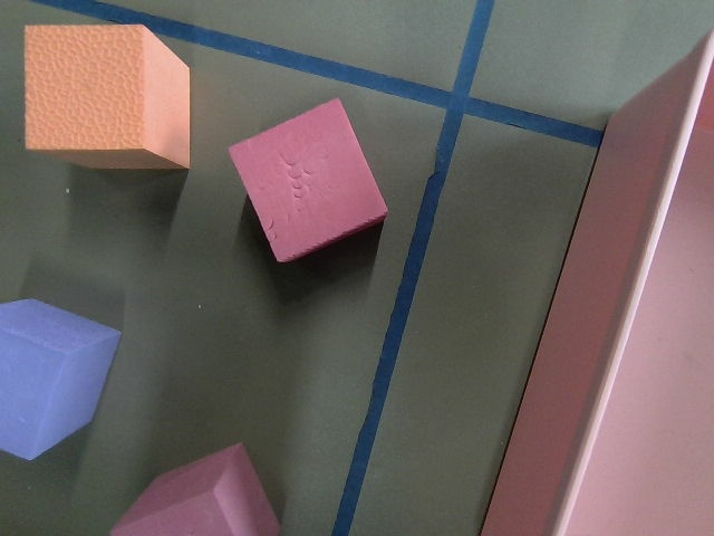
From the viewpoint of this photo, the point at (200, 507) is 0.261 m away.
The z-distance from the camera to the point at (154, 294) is 0.315 m.
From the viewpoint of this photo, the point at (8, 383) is 0.260 m away.
